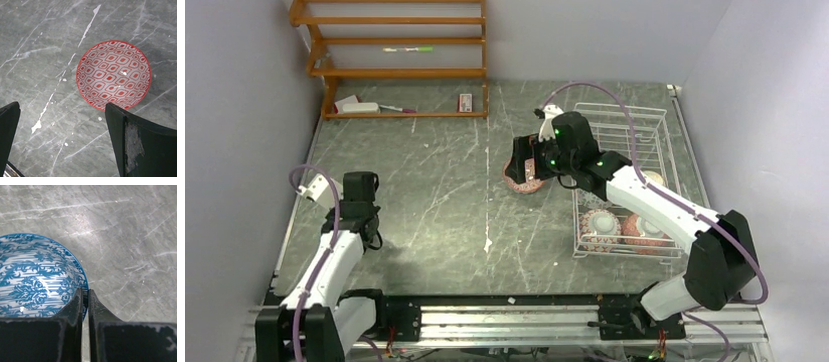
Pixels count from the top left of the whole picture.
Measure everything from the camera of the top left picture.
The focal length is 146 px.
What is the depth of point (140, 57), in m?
0.225
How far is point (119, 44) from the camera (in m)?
0.237
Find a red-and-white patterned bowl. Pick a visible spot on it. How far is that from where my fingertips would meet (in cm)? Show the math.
Where the fingertips would meet: at (64, 103), depth ~ 14.9 cm
Red-and-white patterned bowl: at (113, 75), depth ~ 28.0 cm
Forward = object depth - fingertip depth = 28.0 - 14.9 = 13.1 cm
Right of the fingertips ~ 9.2 cm
Down from the fingertips ~ -3.9 cm
Straight-line distance = sqrt(forward**2 + right**2 + down**2) = sqrt(13.1**2 + 9.2**2 + (-3.9)**2) = 16.5 cm
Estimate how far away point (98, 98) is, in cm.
26.9
